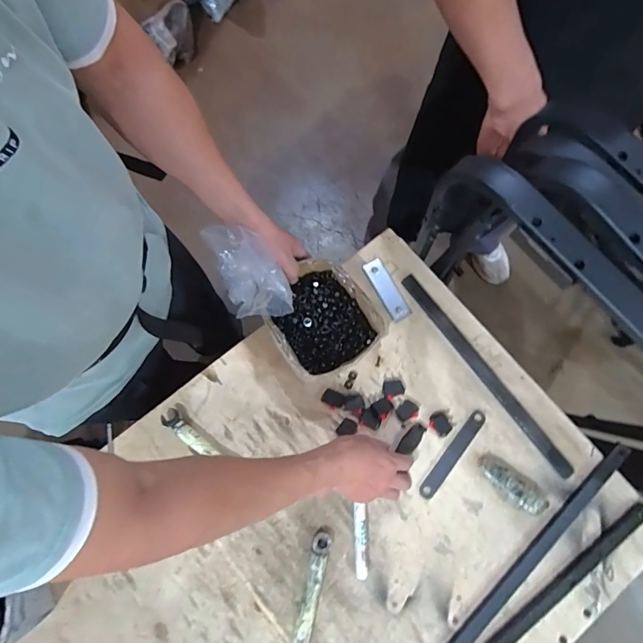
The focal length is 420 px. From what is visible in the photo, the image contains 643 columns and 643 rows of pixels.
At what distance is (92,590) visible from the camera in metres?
0.577

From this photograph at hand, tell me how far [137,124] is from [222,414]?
40.0 cm

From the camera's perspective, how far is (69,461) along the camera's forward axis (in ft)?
0.900

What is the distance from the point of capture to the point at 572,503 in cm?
60.5

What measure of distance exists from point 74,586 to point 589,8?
0.967m

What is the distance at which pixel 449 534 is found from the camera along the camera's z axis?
59.6 cm

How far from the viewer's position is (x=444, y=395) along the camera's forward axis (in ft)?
2.103

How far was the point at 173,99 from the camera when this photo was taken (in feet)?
1.422

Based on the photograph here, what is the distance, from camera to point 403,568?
1.912 feet

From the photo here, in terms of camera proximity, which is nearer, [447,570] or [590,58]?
[590,58]

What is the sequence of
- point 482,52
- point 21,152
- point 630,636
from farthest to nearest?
point 630,636 > point 482,52 > point 21,152

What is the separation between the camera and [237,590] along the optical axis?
57.7cm

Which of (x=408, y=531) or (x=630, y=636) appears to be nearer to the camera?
(x=408, y=531)

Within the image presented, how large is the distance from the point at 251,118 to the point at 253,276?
1572mm

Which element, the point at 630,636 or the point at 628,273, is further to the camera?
the point at 630,636

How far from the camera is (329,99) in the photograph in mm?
2021

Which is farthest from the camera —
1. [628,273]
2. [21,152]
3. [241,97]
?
[241,97]

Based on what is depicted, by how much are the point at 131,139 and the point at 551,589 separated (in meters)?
0.784

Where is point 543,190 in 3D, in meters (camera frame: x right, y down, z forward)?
(0.196, -0.116, 0.372)

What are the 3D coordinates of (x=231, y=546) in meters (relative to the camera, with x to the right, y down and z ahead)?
(-0.127, 0.317, 0.594)

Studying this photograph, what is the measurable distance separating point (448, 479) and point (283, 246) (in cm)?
41.3

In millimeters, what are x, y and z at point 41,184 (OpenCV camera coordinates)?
(-193, -94, 290)

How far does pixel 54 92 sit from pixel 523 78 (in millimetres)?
522
